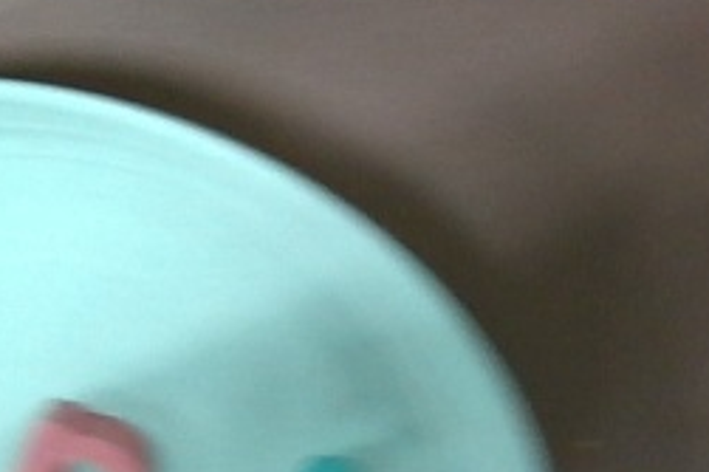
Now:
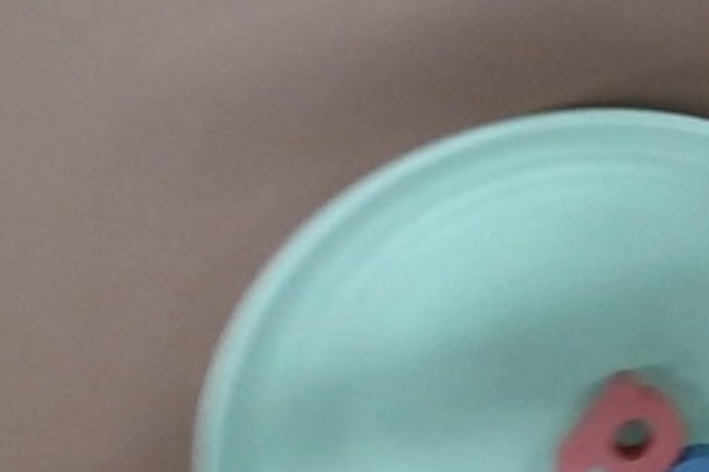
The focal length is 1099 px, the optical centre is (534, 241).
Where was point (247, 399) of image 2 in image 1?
out of view
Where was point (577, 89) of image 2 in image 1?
out of view
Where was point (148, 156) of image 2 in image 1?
out of view
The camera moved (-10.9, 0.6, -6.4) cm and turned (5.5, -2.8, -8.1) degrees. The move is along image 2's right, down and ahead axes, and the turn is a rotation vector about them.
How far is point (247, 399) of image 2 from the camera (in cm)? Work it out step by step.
Same point in image 1: out of view, so can't triangulate
Depth by eye ≈ 26.6 cm
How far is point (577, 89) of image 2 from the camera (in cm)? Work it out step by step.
Same point in image 1: out of view, so can't triangulate
Depth by eye ≈ 26.4 cm
